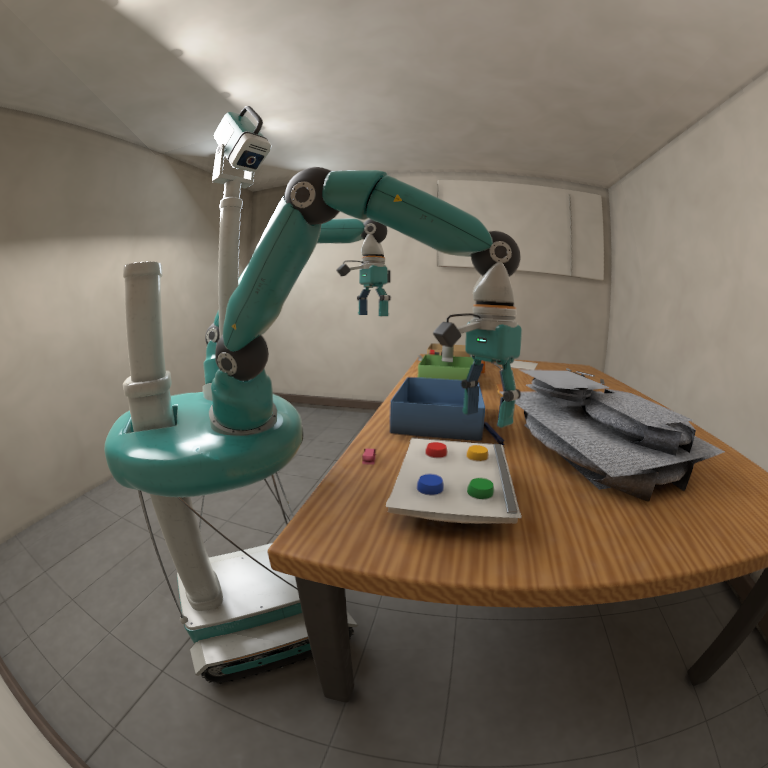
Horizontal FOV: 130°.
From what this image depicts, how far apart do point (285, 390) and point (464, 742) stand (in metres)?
3.42

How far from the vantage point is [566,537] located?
0.49 m

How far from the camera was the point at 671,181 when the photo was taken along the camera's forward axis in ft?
4.53

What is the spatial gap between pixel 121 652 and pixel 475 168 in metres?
3.88

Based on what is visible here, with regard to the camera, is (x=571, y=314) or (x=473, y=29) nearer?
(x=473, y=29)

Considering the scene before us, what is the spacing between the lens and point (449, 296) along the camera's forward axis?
2.99m

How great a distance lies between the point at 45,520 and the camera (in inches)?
45.71

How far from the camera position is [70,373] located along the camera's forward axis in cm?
145.2

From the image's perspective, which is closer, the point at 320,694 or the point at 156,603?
the point at 320,694

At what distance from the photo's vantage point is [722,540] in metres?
0.37

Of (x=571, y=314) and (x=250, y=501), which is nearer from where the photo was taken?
(x=250, y=501)

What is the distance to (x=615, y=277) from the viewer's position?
2501 millimetres

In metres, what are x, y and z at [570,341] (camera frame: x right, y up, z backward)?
(1.750, 0.399, -2.827)

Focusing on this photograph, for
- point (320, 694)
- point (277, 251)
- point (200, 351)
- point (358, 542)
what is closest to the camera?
point (277, 251)

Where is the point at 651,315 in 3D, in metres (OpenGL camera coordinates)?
(1.979, 0.507, -1.919)

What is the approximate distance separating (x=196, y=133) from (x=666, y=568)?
119.44 inches

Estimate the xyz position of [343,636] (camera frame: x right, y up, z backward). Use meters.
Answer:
(-0.093, -0.581, -0.624)

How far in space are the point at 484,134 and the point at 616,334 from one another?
2.03 metres

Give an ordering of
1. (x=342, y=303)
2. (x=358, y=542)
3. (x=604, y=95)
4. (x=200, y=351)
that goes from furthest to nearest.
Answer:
(x=342, y=303) > (x=200, y=351) > (x=604, y=95) > (x=358, y=542)

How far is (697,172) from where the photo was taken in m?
1.09

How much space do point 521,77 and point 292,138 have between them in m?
1.67

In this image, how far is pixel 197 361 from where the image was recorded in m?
2.70

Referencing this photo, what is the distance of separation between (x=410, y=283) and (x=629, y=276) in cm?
199.5
